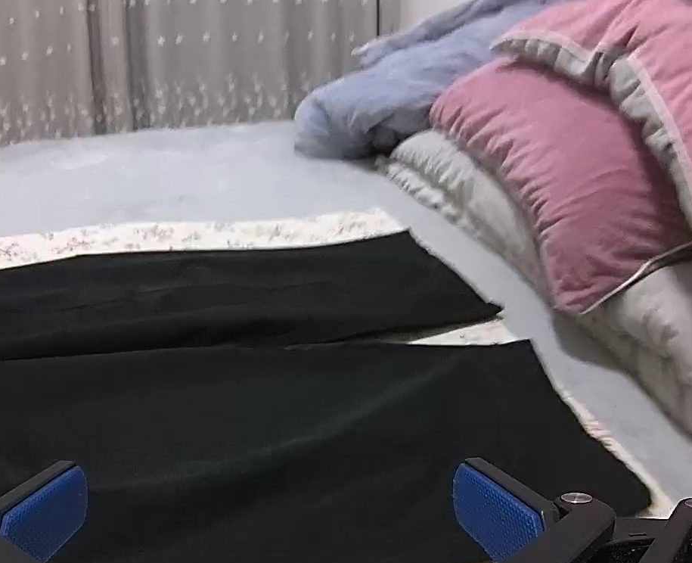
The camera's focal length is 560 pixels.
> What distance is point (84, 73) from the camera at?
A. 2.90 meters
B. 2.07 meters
B
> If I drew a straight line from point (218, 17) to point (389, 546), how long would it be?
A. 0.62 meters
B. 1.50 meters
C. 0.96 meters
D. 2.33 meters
D
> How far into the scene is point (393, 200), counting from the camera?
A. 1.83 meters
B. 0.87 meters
B
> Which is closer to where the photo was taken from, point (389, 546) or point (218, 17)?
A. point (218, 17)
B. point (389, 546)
B
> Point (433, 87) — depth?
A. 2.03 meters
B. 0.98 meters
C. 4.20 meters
B
